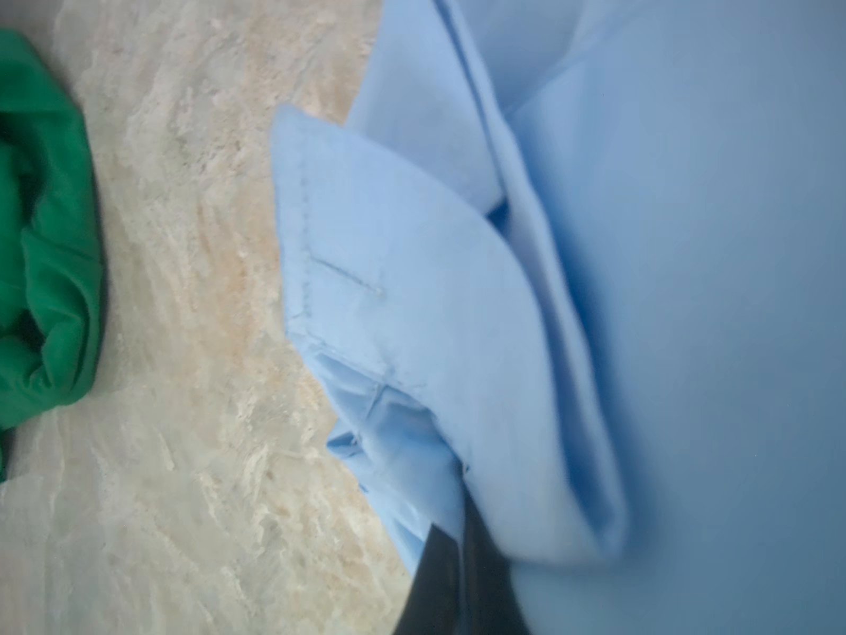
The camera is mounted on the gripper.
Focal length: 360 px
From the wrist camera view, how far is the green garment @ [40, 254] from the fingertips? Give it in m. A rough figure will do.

It's 0.24 m.

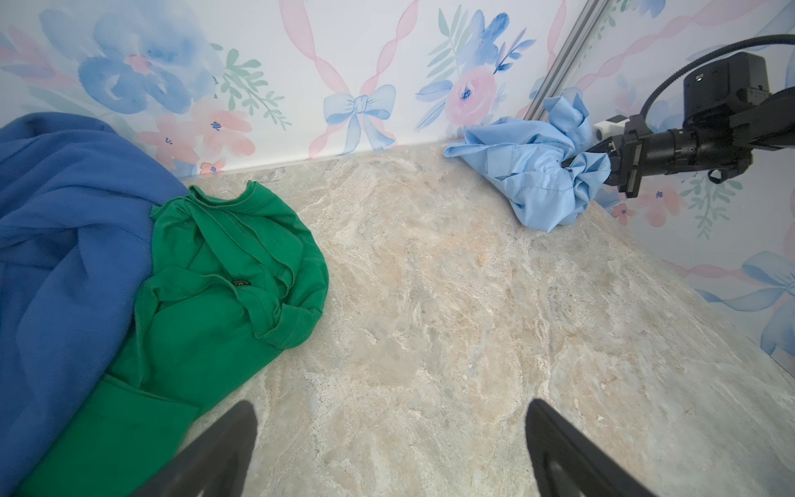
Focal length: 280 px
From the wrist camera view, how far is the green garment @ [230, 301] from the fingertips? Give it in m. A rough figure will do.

It's 0.26 m.

